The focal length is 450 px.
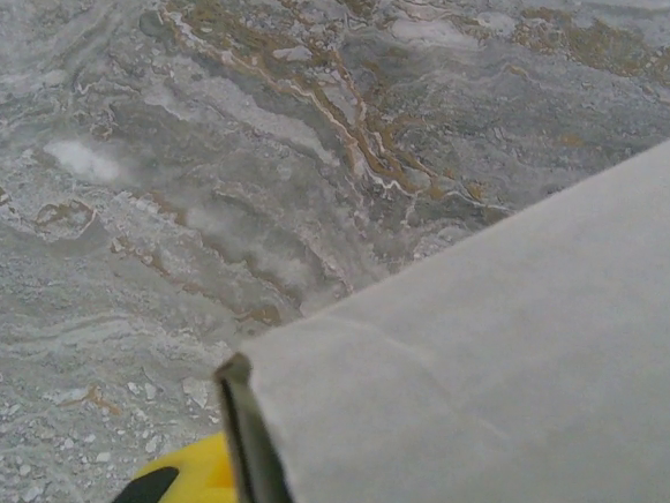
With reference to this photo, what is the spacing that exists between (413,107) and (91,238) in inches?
5.38

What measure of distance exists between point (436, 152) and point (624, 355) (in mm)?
98

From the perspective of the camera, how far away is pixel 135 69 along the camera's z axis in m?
0.196

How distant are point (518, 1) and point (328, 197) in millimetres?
133

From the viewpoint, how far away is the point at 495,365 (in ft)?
0.477

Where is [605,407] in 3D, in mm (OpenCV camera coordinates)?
(82, 47, 133)

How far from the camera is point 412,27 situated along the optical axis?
201 millimetres

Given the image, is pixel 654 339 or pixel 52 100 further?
pixel 52 100

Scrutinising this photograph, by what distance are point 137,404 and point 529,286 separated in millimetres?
140

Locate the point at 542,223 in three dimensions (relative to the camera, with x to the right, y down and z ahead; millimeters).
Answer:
(77, -11, 166)

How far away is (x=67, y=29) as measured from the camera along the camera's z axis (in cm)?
20.4

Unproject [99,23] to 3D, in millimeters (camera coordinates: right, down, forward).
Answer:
(-106, -102, 205)

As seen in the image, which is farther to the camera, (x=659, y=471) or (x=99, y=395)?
(x=99, y=395)

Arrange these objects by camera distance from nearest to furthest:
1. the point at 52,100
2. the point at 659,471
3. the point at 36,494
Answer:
the point at 659,471 → the point at 36,494 → the point at 52,100

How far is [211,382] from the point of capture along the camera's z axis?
6.10 inches

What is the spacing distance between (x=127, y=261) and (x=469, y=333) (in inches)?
4.95

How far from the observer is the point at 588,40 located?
19.8cm

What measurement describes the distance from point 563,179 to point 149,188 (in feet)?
0.536

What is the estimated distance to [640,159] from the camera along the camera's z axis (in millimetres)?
168

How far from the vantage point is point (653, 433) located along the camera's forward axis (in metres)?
0.126

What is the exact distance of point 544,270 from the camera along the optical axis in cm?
15.8

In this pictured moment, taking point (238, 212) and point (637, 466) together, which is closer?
point (637, 466)

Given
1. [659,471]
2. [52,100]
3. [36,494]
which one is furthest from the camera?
[52,100]
